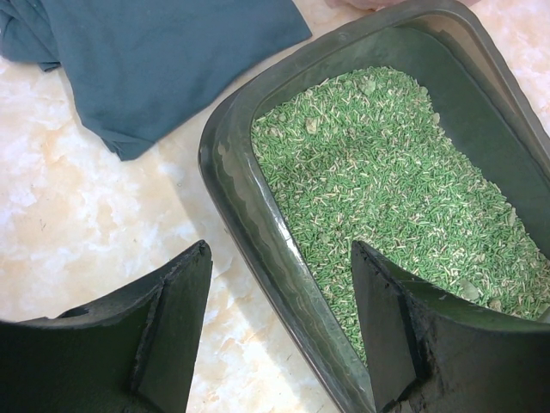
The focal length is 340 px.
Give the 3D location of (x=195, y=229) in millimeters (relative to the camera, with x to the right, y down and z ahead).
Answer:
(-76, 20, 306)

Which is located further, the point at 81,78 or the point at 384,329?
the point at 81,78

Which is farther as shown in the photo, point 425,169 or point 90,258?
point 425,169

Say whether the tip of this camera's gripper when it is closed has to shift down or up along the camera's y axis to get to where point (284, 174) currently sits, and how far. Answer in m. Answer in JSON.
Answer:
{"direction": "up", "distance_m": 0.048}

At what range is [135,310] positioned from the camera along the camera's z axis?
7.6 cm

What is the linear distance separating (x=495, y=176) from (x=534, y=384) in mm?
332

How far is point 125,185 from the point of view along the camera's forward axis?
1.002 ft

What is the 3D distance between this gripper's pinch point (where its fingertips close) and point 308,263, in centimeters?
12.9

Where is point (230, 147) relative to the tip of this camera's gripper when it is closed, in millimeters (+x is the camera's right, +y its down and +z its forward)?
(-32, -57, 64)

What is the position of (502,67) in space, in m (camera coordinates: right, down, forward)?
(0.171, -0.107, 0.254)

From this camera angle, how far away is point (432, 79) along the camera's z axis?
32.5 centimetres

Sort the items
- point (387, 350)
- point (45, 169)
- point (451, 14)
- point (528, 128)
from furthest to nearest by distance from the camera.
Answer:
point (45, 169), point (528, 128), point (451, 14), point (387, 350)

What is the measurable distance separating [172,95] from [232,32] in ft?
0.284

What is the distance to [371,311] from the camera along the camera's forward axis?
0.379 ft

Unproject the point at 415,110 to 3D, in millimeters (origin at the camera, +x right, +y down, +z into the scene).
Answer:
(137, -97, 337)

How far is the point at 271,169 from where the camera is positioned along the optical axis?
300mm

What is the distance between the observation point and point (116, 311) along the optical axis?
0.246ft

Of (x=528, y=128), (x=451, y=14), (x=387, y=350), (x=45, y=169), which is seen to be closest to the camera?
(x=387, y=350)

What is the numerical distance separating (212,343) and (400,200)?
21.4 cm

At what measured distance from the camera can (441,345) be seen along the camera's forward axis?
0.216ft

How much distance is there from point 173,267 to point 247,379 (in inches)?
8.69

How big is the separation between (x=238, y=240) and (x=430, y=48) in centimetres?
24.8

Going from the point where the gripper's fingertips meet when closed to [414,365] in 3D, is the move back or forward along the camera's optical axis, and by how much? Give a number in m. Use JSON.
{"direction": "back", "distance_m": 0.070}

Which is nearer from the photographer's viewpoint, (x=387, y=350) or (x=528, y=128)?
(x=387, y=350)

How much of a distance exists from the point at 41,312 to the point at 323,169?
0.269 meters

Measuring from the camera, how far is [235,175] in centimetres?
22.3

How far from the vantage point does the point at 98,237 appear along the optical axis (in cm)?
29.5
